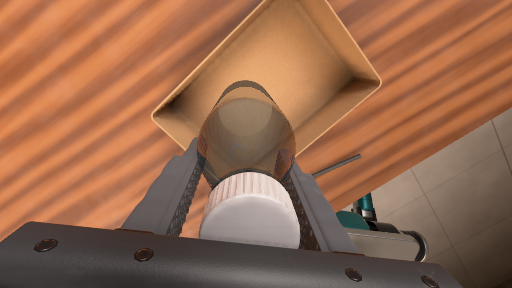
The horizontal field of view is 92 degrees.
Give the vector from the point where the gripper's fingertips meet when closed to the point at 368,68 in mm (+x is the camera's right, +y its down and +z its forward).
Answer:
(161, -110, 122)

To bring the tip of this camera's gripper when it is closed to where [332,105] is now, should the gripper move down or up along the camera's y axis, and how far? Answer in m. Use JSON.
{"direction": "up", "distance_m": 0.071}

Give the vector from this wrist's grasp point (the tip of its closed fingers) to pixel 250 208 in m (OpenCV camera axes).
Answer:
(0.010, 0.009, -0.134)

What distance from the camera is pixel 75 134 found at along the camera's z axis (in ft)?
1.378

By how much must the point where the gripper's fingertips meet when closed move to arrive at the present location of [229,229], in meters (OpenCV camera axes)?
(0.004, 0.016, -0.132)

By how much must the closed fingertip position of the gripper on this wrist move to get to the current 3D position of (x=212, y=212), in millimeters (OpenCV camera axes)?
(-1, 10, -134)

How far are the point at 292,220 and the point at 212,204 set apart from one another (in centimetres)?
2.5

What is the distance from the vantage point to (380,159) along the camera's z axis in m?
0.465

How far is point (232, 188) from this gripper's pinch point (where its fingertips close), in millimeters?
129

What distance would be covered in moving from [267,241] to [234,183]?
0.021 metres

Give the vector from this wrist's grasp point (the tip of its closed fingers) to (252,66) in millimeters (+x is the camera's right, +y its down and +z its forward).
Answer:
(6, -133, 187)

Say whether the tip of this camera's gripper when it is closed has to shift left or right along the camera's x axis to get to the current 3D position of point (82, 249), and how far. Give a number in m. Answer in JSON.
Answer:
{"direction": "left", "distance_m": 0.033}

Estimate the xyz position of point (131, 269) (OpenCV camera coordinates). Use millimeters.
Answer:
(-30, 31, 61)

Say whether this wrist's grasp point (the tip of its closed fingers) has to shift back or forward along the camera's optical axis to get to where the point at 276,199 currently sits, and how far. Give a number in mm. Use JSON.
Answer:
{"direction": "back", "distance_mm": 133}

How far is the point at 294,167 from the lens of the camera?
0.170 m

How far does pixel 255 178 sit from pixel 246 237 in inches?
0.74

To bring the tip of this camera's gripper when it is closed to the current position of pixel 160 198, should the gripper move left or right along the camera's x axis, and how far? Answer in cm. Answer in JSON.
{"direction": "left", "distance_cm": 3.0}

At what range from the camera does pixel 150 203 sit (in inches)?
4.12

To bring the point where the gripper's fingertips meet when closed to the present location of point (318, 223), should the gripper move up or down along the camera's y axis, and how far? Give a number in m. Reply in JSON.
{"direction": "down", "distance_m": 0.025}

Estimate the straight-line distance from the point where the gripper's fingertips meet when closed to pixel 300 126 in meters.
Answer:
0.236
